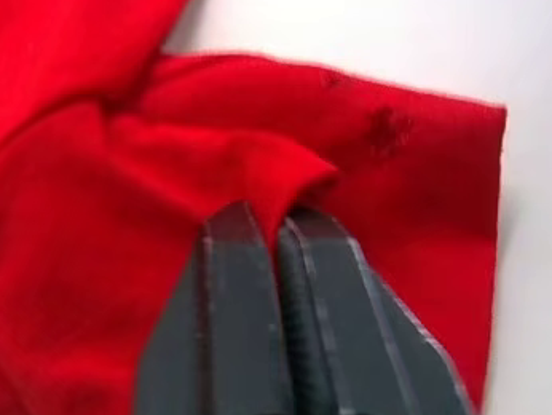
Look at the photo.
Operator: Which of these two is further from the camera: the spot at pixel (418,361), the spot at pixel (233,109)? Reply in plain English.
Robot: Of the spot at pixel (418,361) and the spot at pixel (233,109), the more distant from the viewpoint is the spot at pixel (233,109).
